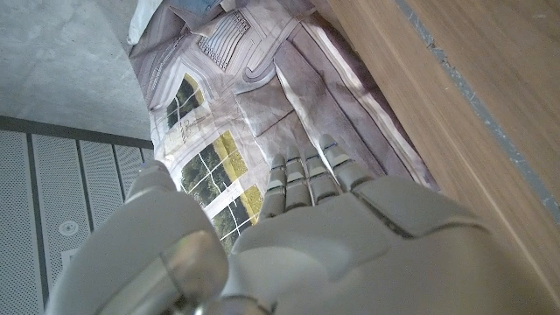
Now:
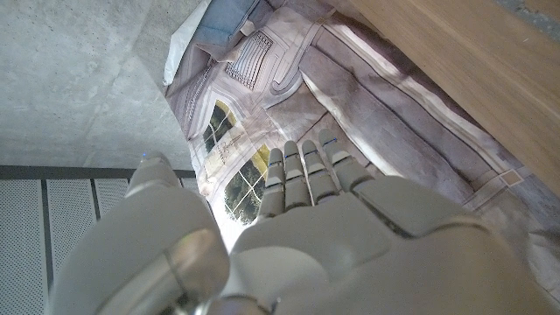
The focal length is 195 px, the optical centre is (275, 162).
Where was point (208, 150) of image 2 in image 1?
[170, 126]
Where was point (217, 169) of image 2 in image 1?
[176, 147]
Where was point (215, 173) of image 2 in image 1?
[174, 151]
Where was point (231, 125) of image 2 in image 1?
[198, 104]
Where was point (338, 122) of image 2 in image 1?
[301, 123]
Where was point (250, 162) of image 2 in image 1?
[211, 146]
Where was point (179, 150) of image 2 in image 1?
[142, 118]
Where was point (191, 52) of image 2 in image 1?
[163, 13]
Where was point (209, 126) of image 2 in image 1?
[175, 100]
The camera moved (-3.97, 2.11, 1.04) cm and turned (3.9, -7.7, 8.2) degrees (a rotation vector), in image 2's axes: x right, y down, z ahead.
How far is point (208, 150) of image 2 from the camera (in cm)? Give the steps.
Match in image 1: (170, 126)
Lens distortion: small
Corrected for the turn = (170, 126) rotated by (-3.9, 7.7, -8.2) degrees = (199, 154)
Shift in x = 199 - 208 = -9 px, too small to triangulate
Depth ~ 81.3 cm
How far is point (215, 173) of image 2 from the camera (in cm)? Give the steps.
Match in image 1: (174, 151)
Lens distortion: small
Corrected for the turn = (174, 151) rotated by (-3.9, 7.7, -8.2) degrees = (206, 176)
Shift in x = 206 - 215 = -9 px, too small to triangulate
Depth ~ 73.3 cm
